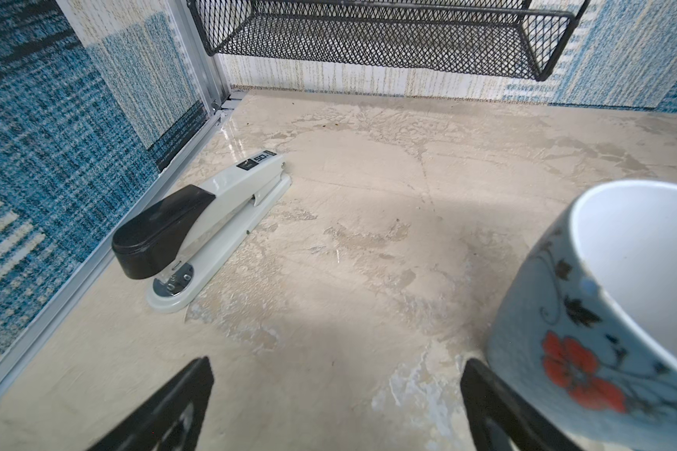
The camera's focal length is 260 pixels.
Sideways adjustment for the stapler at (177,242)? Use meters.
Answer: 0.107 m to the left
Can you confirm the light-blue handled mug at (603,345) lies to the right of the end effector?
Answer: yes
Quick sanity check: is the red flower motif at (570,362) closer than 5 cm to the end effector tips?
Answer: no
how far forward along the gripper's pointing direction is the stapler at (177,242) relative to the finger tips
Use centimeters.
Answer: 8.9 cm
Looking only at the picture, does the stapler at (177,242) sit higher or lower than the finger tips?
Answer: higher
